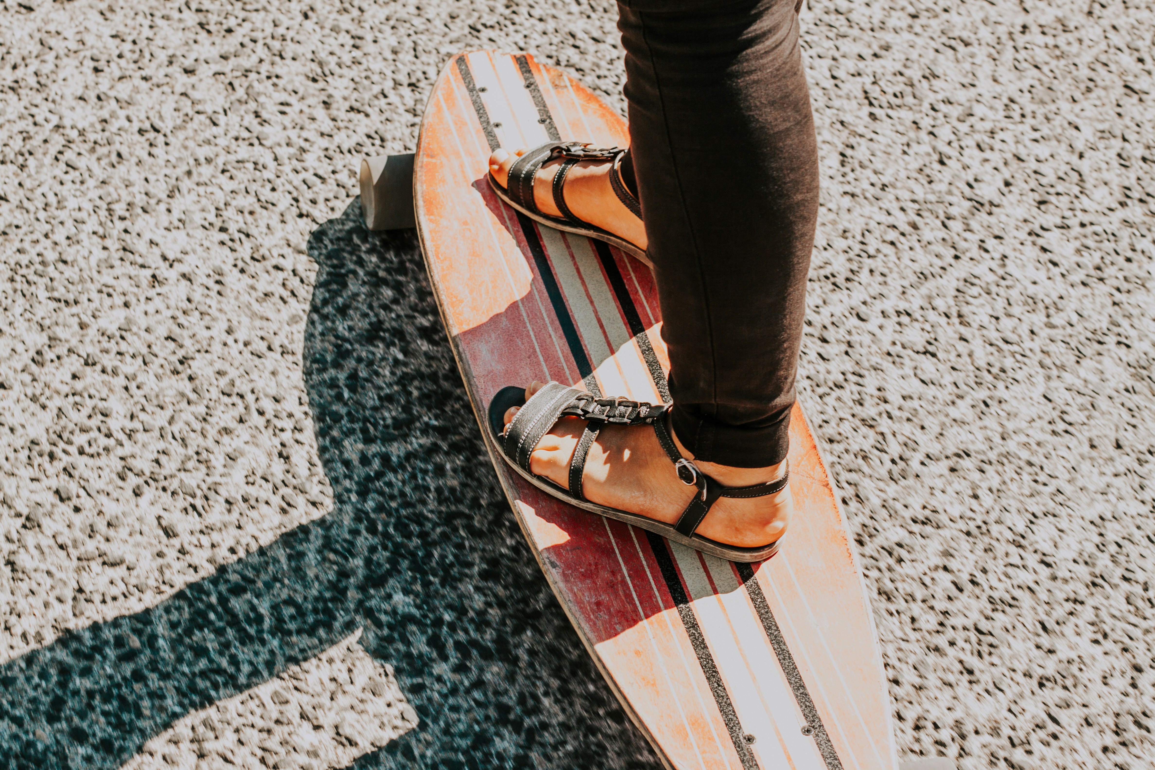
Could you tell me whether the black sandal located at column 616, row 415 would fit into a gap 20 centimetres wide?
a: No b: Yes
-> b: Yes
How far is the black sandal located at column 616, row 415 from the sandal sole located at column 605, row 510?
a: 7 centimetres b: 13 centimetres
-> a: 7 centimetres
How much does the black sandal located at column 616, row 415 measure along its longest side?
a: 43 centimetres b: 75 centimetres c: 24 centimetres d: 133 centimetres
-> c: 24 centimetres
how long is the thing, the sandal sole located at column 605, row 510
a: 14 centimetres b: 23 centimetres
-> b: 23 centimetres
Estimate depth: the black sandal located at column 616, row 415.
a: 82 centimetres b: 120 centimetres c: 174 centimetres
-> a: 82 centimetres
